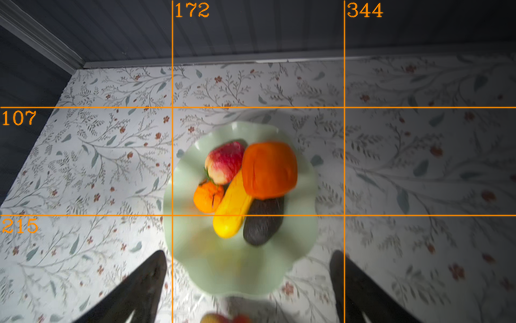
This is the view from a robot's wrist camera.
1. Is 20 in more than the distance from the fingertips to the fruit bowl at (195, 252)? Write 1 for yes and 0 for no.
1
